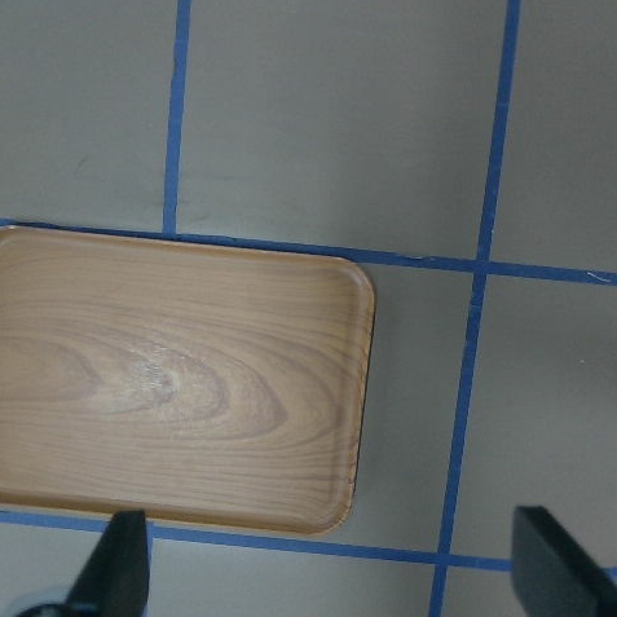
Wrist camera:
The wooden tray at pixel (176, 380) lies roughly 13.1 in from the fingertips.
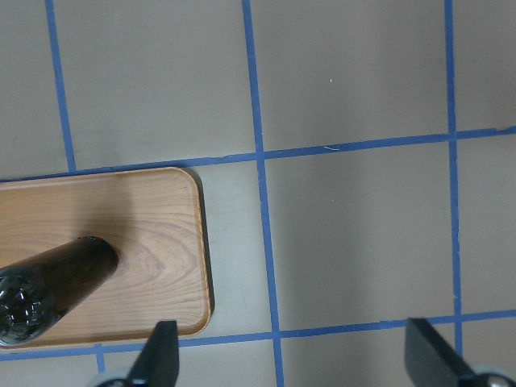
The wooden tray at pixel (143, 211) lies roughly 14.5 in from the fingertips.
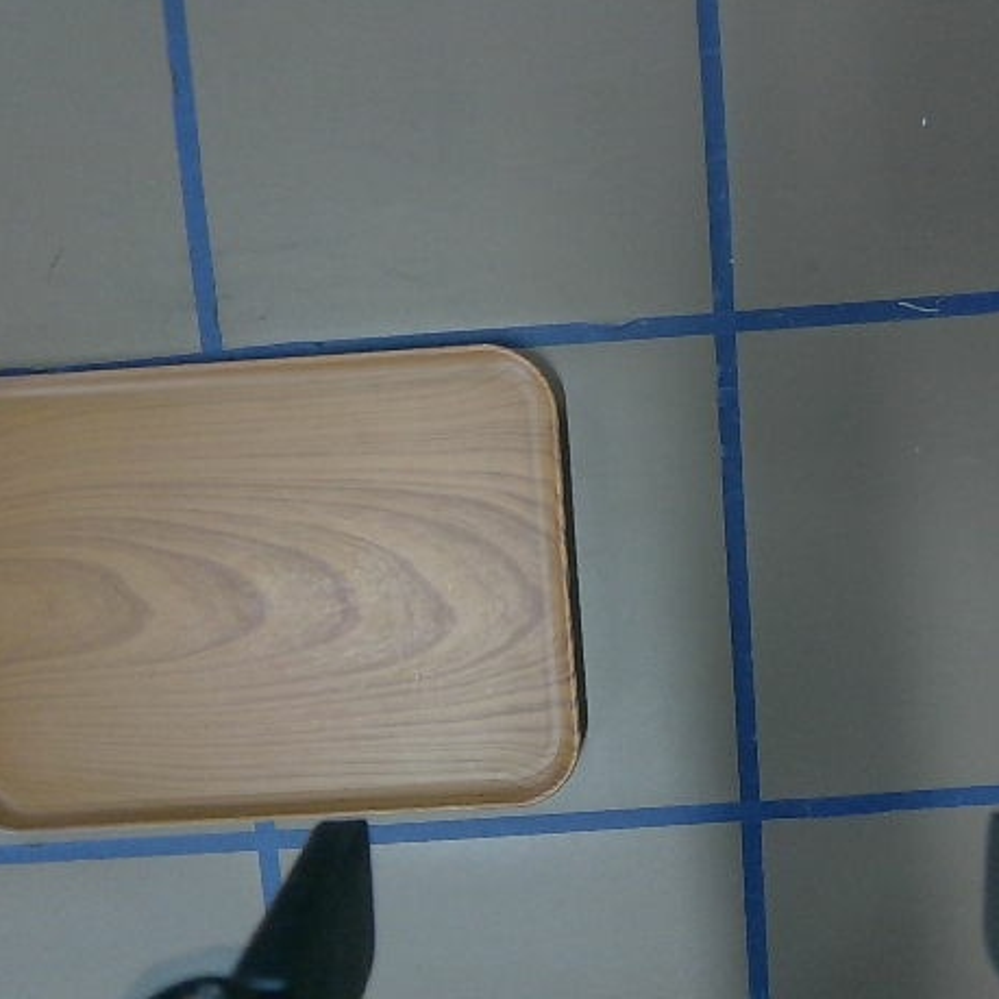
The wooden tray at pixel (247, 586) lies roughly 14.9 in from the fingertips.
